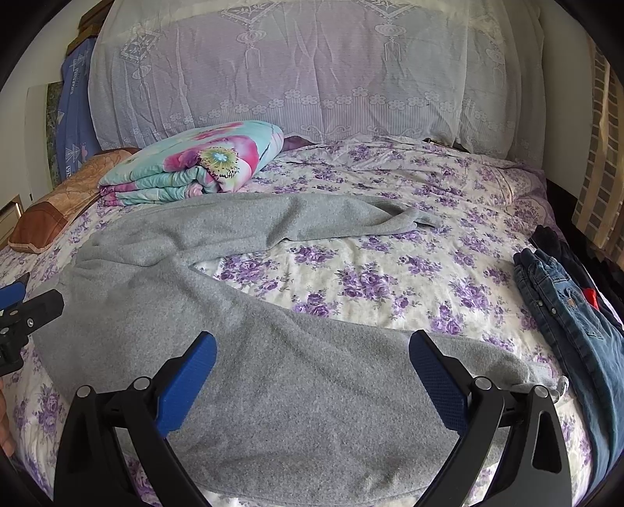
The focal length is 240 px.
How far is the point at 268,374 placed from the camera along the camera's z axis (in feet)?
0.602

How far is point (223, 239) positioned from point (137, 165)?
0.379 m

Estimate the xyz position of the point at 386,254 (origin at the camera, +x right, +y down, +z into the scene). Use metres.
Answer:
(0.107, -0.017, 0.344)

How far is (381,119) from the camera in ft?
2.072

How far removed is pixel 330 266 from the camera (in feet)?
1.066

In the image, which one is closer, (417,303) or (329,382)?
(329,382)

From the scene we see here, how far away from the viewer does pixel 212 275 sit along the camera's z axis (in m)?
0.292

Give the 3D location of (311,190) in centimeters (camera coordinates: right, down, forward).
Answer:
(-0.6, -17.3, 53.8)

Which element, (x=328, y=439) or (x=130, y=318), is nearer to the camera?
(x=328, y=439)

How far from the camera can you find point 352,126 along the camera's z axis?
675 millimetres

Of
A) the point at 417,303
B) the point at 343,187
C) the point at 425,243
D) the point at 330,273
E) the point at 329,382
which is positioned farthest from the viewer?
the point at 343,187

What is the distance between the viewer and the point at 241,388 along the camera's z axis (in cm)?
17.3

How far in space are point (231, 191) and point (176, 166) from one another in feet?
0.457

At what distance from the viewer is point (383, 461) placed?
0.125m

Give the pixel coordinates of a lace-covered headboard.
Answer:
(312, 78)

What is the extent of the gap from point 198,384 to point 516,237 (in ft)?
2.294

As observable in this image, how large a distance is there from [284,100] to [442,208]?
1.938 ft

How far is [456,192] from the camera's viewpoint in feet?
1.853
